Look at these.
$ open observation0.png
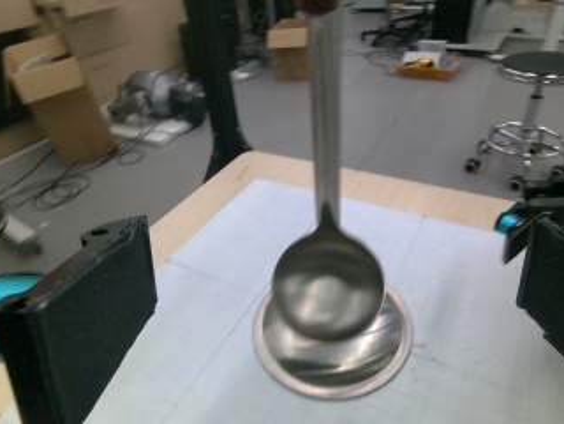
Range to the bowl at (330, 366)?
About 0.325 m.

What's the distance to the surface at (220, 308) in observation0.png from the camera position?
Estimated at 0.394 m.

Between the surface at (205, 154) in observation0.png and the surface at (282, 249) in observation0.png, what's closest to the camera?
The surface at (282, 249) in observation0.png, I think.

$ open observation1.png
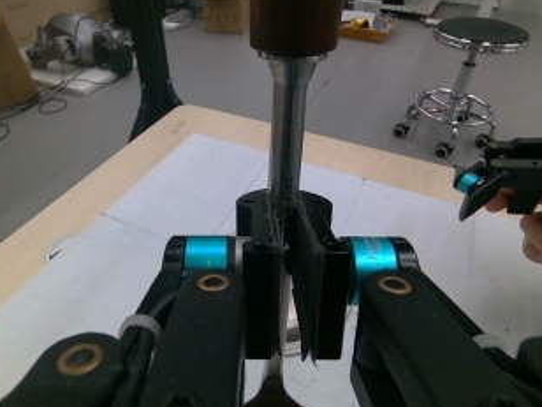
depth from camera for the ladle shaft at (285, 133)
0.089 m, roughly.

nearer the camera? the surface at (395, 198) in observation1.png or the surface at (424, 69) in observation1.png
the surface at (395, 198) in observation1.png

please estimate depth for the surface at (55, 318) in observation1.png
Roughly 0.325 m.

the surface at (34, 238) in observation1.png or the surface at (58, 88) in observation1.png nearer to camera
The surface at (34, 238) in observation1.png, it seems.

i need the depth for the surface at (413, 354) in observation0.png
I'd estimate 0.329 m.

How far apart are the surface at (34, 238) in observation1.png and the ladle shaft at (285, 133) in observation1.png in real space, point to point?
Around 0.433 m, point to point.

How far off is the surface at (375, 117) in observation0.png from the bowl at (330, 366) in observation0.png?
About 2.061 m, straight-line.

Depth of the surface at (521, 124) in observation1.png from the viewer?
The depth is 1.867 m.

